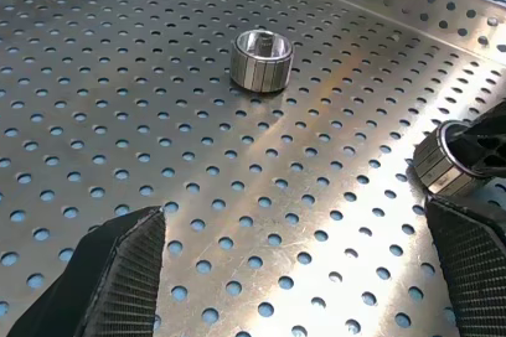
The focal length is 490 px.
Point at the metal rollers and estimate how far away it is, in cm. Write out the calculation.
Position in the image: (263, 60)
Endpoints: (254, 92), (267, 31)
Size in the image = sqrt((267 - 254)^2 + (92 - 31)^2) = 62 px
True size: about 3.6 cm
Depth = focal length * true size / size in the image = 490 * 3.6 / 62 = 28.5 cm
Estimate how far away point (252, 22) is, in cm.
34.2
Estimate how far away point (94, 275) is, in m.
0.073
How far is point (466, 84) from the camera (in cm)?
31.9
